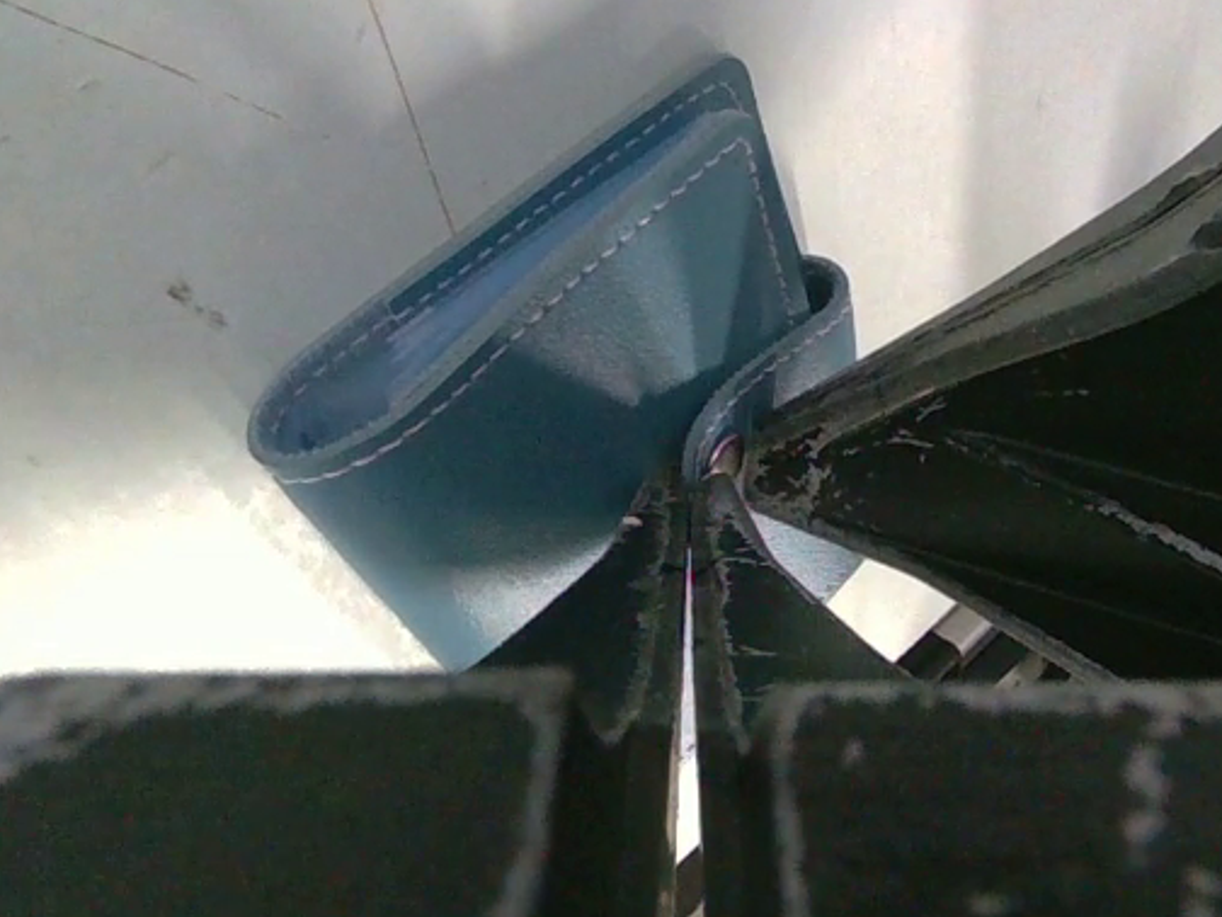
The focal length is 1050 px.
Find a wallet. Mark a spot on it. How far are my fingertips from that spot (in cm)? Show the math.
Where the fingertips would meet: pixel (692, 502), depth ≈ 14.9 cm
Wallet: pixel (585, 343), depth ≈ 12.9 cm
Forward = object depth - fingertip depth = 12.9 - 14.9 = -2.0 cm
Right of the fingertips ≈ -1.3 cm
Down from the fingertips ≈ -2.2 cm
Distance = √(forward² + right² + down²) = √((-2.0)² + (-1.3)² + (-2.2)²) = 3.2 cm
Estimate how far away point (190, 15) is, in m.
0.096
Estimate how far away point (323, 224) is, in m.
0.114
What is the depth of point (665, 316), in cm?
13.7
